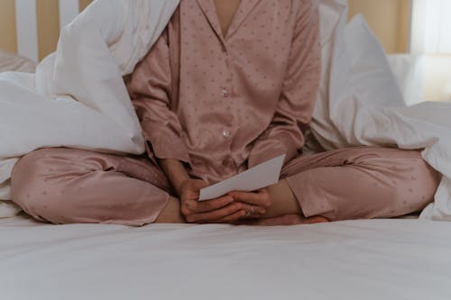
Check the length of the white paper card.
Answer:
~15cm
